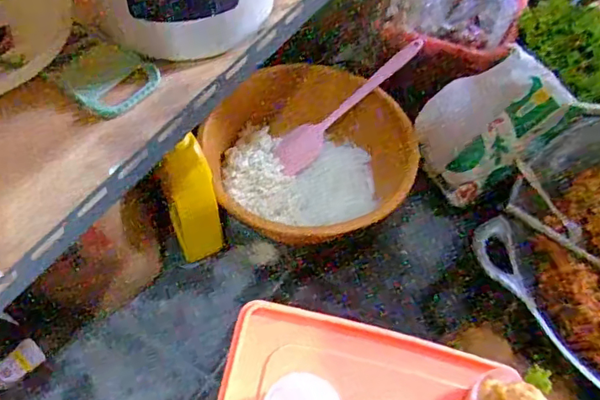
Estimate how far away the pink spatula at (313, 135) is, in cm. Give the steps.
Edge pixels: (419, 39), (285, 173)
Physical span ≈ 27.4 cm
Span in pixels = sqrt((419 - 285)^2 + (173 - 39)^2) = 190 px
Focal length ≈ 530 px
Depth = focal length * physical span / span in pixels = 530 * 27.4 / 190 = 76.4 cm
